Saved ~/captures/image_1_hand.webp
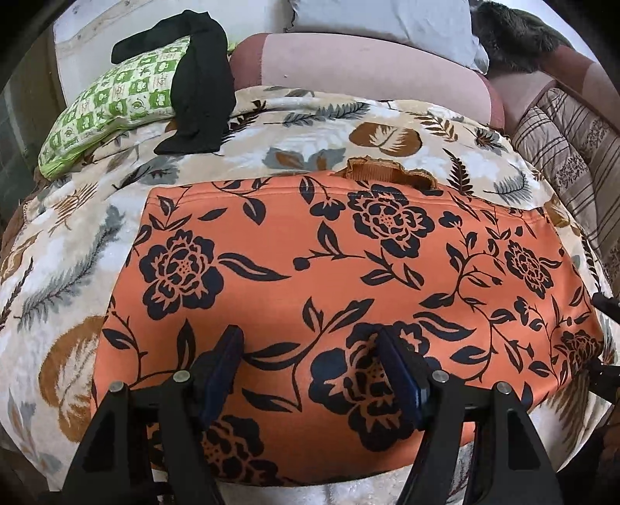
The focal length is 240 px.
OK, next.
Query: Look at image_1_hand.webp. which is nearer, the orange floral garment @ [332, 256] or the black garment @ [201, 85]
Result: I'd say the orange floral garment.
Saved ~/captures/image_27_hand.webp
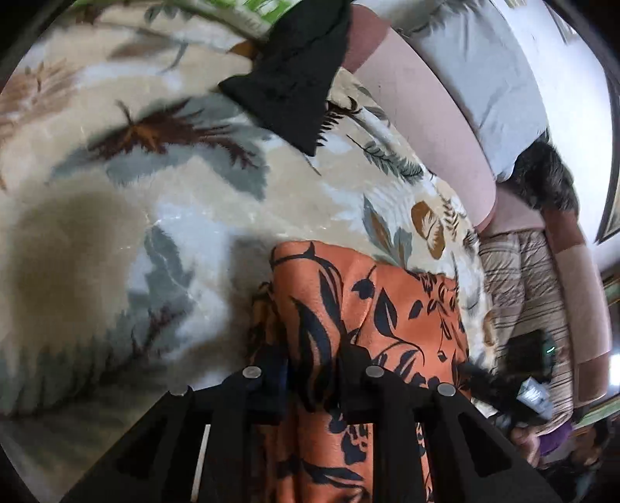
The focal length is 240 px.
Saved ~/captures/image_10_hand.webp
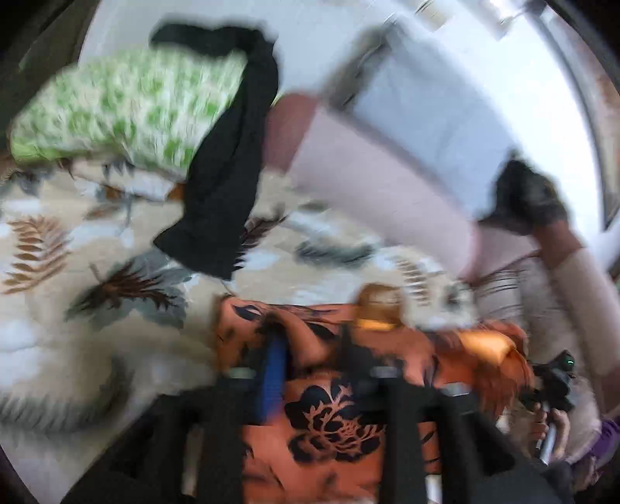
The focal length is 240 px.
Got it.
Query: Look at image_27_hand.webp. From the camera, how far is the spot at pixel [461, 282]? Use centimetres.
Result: The camera is 45.3 cm from the spot at pixel [461, 282].
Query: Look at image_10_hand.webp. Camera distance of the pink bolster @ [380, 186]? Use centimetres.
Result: Maybe 49.9 cm.
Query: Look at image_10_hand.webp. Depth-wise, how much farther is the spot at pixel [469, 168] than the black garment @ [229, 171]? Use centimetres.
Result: Around 26.0 cm, I think.
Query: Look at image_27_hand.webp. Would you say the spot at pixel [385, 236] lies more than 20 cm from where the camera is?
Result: yes
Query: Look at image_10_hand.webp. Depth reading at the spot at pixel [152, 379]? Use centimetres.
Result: Around 16.7 cm.
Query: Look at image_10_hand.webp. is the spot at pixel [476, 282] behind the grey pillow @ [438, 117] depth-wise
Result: yes
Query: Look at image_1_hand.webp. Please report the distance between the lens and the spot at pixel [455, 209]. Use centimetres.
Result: 20.3 cm or so.
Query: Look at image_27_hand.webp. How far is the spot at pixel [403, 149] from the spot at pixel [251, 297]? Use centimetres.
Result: approx 39.0 cm
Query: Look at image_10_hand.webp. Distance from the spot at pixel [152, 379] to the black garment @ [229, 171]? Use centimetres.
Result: About 27.9 cm, straight-line.
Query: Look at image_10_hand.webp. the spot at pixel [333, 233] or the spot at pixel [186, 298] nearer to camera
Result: Going with the spot at pixel [186, 298].
